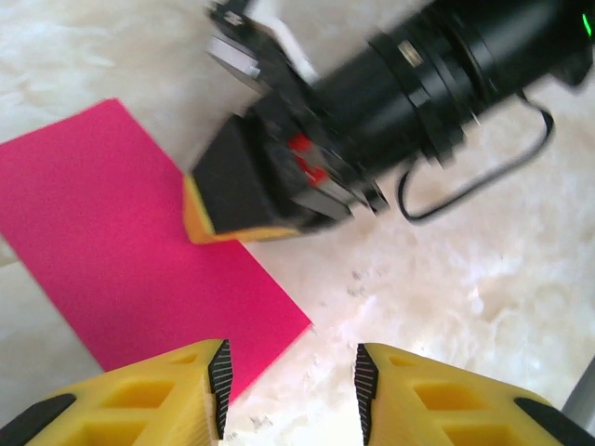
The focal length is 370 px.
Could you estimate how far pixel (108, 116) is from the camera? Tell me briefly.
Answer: 0.229 meters, roughly.
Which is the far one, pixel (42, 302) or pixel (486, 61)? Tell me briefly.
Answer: Looks like pixel (42, 302).
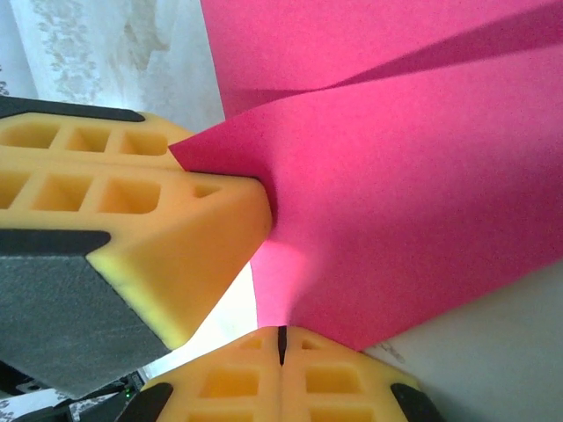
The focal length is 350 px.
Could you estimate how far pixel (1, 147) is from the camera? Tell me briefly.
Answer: 0.070 meters, roughly.
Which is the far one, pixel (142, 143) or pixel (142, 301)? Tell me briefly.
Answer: Looks like pixel (142, 143).
